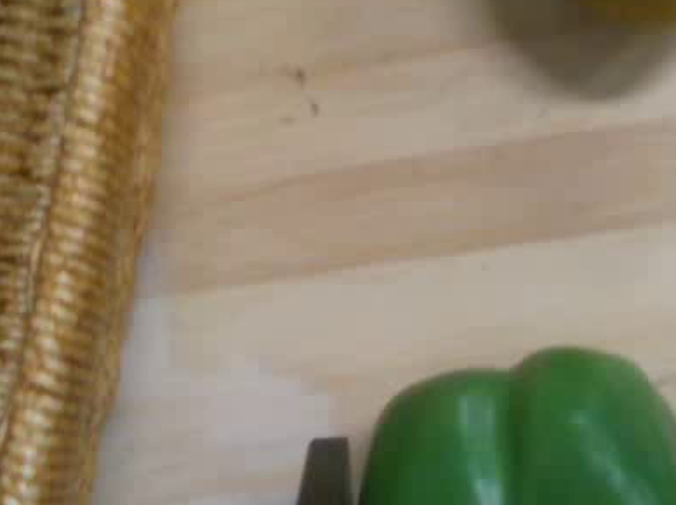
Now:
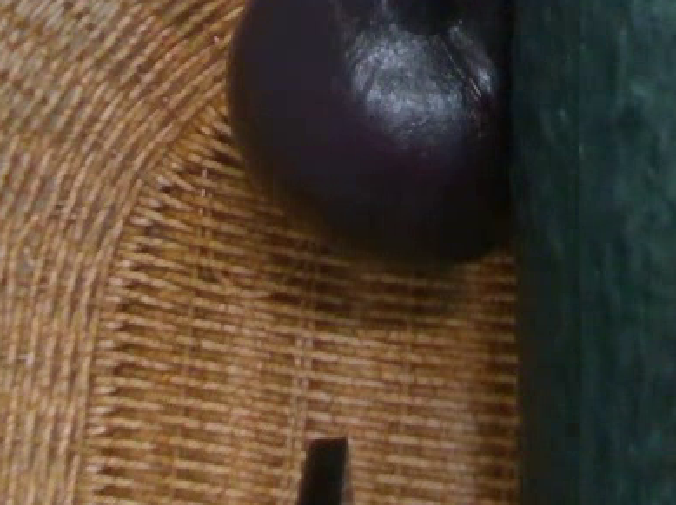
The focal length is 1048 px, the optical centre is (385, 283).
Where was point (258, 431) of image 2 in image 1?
out of view
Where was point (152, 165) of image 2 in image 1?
out of view
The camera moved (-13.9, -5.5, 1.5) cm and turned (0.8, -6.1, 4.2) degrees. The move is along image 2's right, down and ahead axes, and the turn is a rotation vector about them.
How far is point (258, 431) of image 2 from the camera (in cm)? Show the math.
Same point in image 1: out of view, so can't triangulate
Depth by eye ≈ 27.1 cm
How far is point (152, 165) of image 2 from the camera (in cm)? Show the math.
Same point in image 1: out of view, so can't triangulate
Depth by eye ≈ 28.1 cm
